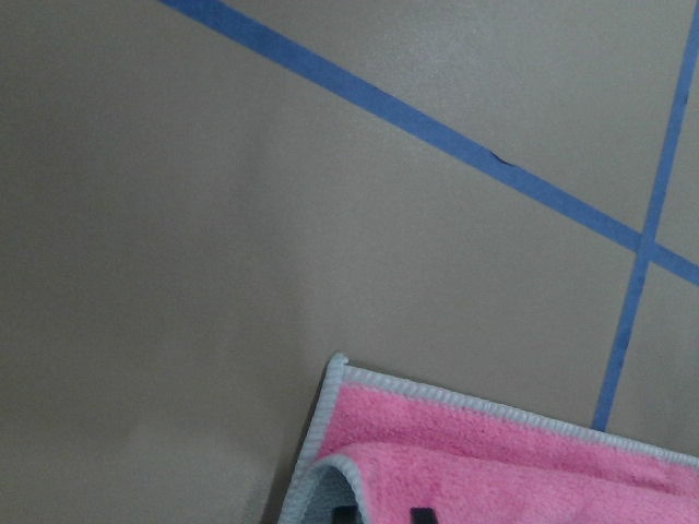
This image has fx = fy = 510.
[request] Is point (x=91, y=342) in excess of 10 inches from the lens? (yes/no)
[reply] no
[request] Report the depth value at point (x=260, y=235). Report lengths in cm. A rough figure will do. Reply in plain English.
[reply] Seen from the camera, point (x=260, y=235) lies at a depth of 18 centimeters.
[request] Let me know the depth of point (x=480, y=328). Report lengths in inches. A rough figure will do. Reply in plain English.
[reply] From the lens, point (x=480, y=328) is about 9 inches away.
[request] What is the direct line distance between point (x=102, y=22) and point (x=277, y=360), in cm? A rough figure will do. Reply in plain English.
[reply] Taking depth into account, point (x=102, y=22) and point (x=277, y=360) are 13 centimeters apart.
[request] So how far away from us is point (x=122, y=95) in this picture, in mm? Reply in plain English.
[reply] In camera coordinates, point (x=122, y=95) has a depth of 163 millimeters.
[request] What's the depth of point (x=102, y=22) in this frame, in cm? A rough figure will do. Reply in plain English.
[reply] From the lens, point (x=102, y=22) is about 16 centimeters away.
